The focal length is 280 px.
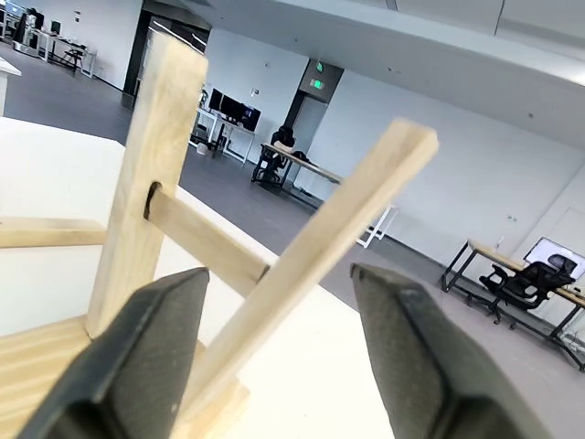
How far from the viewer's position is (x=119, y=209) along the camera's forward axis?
0.633 feet

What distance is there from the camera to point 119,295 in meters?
0.214

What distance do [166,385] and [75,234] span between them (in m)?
0.337

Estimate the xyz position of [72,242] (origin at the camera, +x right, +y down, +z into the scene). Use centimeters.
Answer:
(-25.1, 0.2, 32.2)

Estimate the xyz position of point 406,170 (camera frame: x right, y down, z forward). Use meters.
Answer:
(0.047, -0.028, 0.112)

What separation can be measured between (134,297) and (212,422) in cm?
17.1

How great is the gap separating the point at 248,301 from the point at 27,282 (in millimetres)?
247

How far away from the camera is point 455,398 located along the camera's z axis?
5.0cm

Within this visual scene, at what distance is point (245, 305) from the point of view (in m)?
0.146

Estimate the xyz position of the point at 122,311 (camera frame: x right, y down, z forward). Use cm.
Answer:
(-4.1, 1.7, 6.8)

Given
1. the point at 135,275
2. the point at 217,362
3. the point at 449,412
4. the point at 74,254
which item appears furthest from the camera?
the point at 74,254

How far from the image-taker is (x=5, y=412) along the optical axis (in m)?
0.163

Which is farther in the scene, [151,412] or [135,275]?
[135,275]

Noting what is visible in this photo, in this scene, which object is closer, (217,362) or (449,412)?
(449,412)

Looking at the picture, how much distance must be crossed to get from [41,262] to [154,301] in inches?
11.96

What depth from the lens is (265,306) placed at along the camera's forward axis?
0.139 meters

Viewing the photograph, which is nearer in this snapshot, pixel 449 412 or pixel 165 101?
pixel 449 412

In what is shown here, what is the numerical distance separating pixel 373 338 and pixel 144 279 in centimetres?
19.8

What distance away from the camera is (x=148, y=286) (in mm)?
77

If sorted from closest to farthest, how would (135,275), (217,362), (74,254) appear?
(217,362) < (135,275) < (74,254)

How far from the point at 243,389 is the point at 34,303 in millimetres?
197

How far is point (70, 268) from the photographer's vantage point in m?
0.290

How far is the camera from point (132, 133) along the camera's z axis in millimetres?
181
